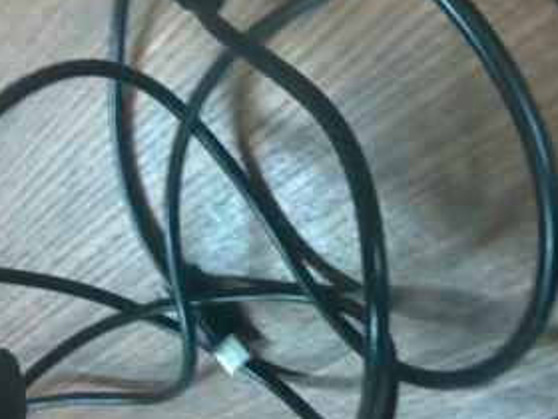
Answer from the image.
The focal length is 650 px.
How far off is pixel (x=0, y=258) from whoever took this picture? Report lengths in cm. 21.3
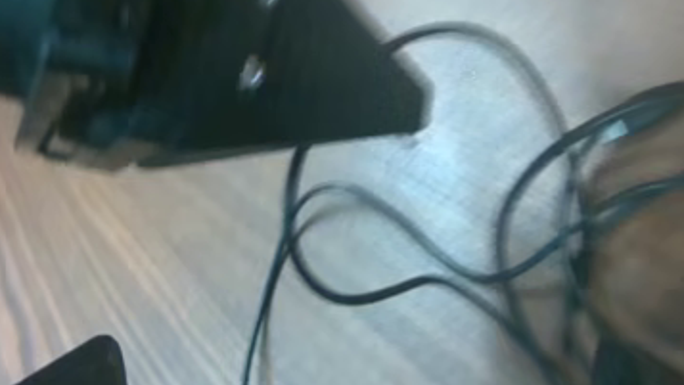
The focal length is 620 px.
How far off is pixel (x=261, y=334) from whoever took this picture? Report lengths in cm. 31.2
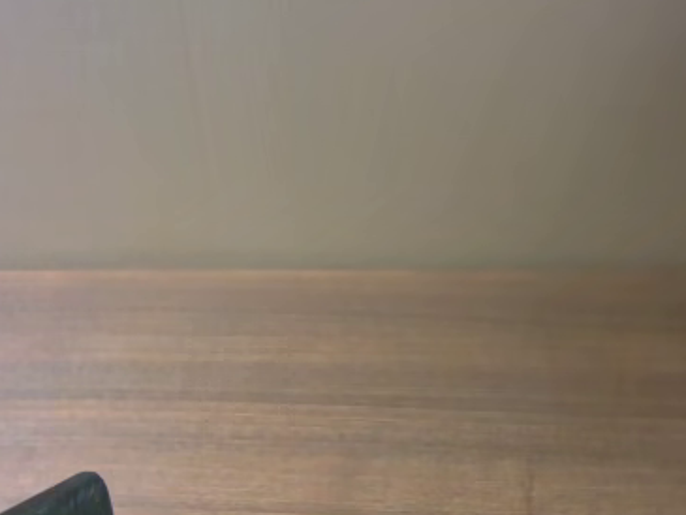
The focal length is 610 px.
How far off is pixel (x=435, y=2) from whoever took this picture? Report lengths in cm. 55.5
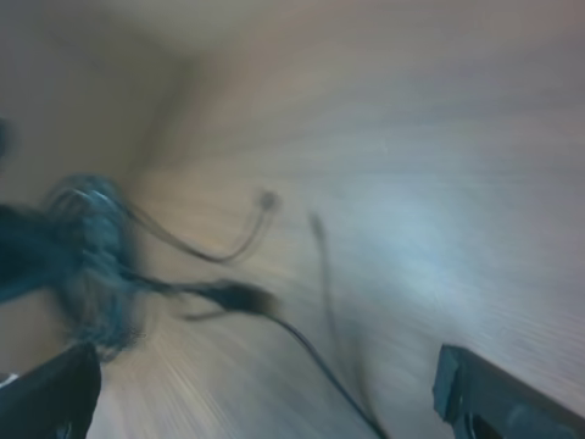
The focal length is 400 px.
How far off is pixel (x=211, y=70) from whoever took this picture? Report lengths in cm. 67.7
